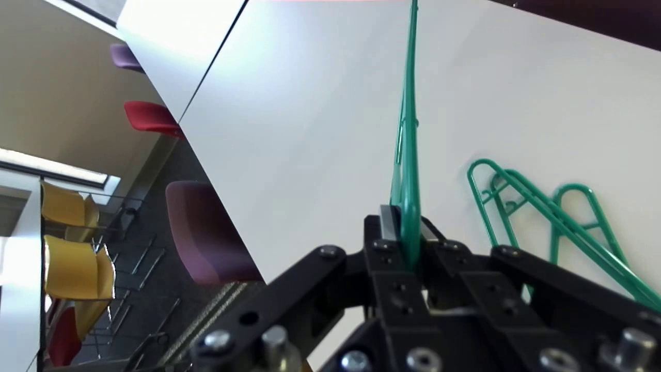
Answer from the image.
- Estimate, in the real 3D scene, the distance from the point at (85, 249) to the point at (593, 73). Give it in cm. Return JSON.
- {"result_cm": 260.9}
- How far back from the lens is the point at (301, 112), in cm? Return JSON.
- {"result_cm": 93.1}
- What depth does the camera see the point at (223, 281) at, in cm? Return JSON.
- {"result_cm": 99.7}
- Looking at this photo, is the point at (15, 282) farther from the camera than the point at (355, 184)? Return JSON.
- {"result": true}
- For this image, determine the depth of the point at (85, 249). Give it in cm. Return JSON.
- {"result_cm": 221.9}
- I'd like the distance from the camera to the point at (142, 218). Give it in cm. Return JSON.
- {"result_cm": 311.6}
